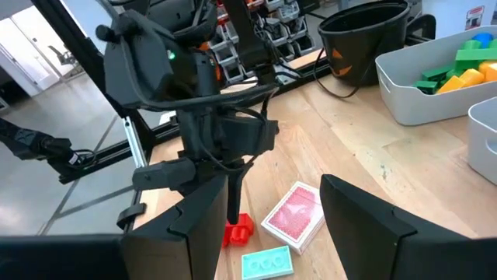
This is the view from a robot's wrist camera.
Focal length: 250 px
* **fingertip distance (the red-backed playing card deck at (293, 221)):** 25.1 centimetres
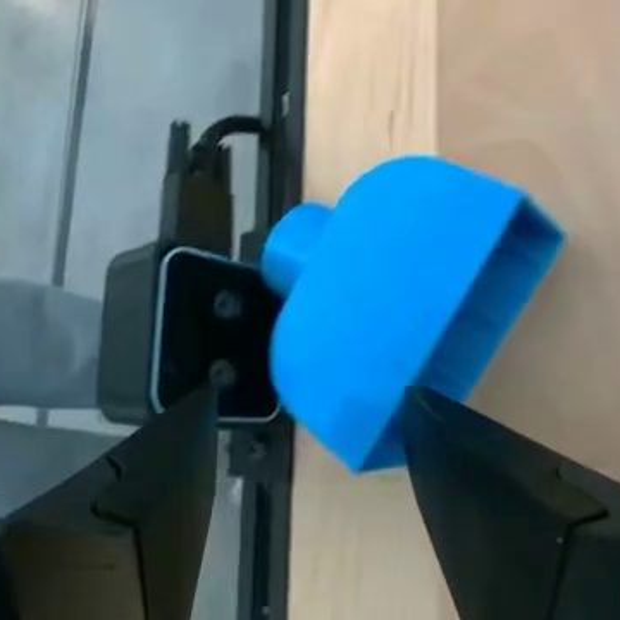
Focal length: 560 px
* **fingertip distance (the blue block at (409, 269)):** 3.4 centimetres
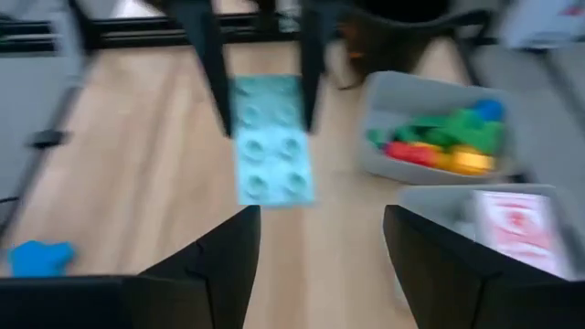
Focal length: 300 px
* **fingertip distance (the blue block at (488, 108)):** 41.0 centimetres
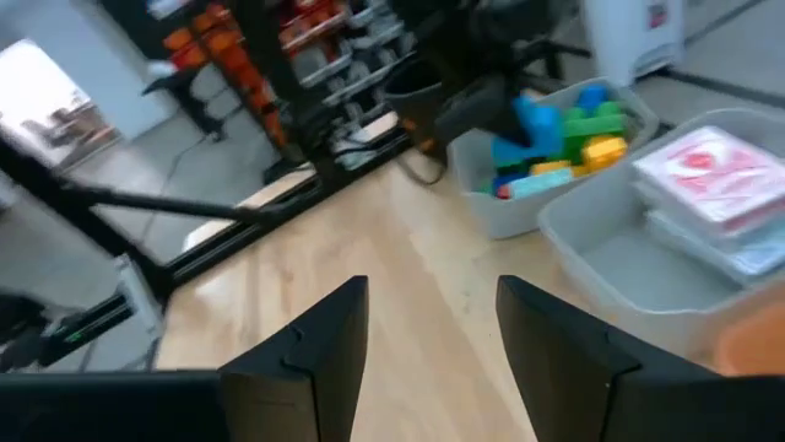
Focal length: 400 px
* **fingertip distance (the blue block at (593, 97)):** 43.6 centimetres
